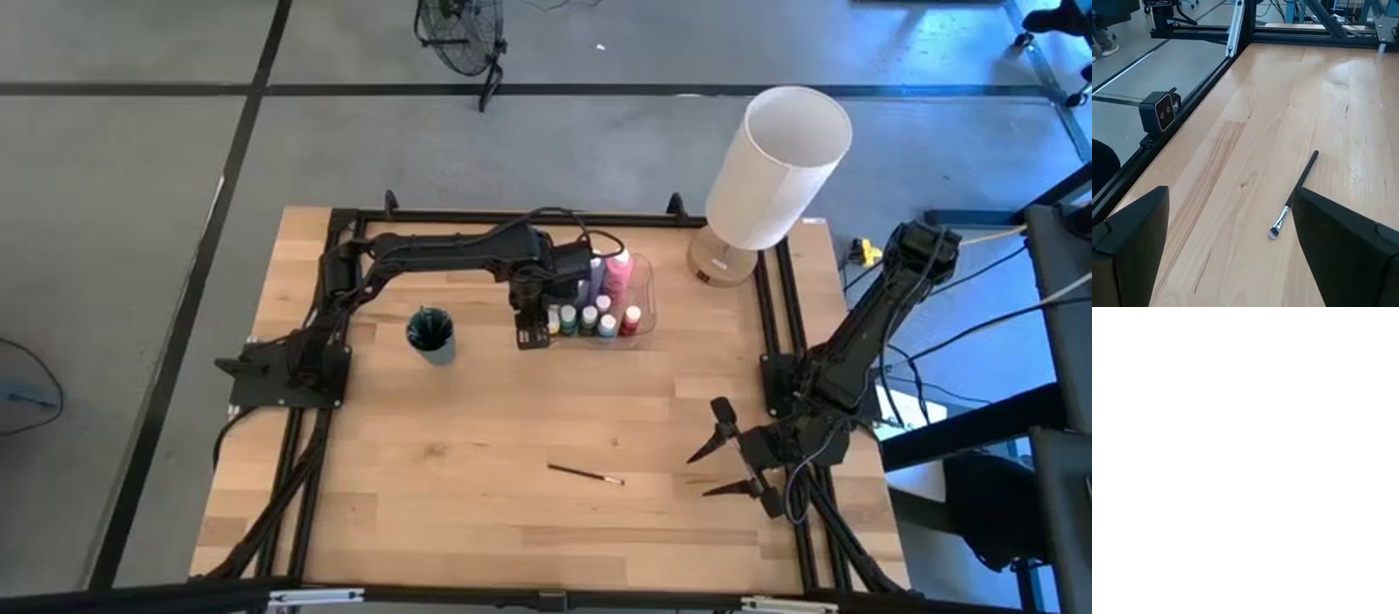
Depth-wise, of point <1126, 120> and the paintbrush at <1306, 171>, the nearer is the paintbrush at <1306, 171>.
The direct distance between the paintbrush at <1306, 171> and point <1282, 170> works out to 27 mm.
Of point <1109, 110> and point <1282, 170>, the shallower in depth is point <1282, 170>.
The depth of point <1155, 103> is 352 mm.
The camera sees point <1097, 206> at a depth of 284 mm.
The estimated depth of point <1341, 36> from the camera is 663 mm.
From point <1126, 120> to point <1221, 41> it is 1467 mm.
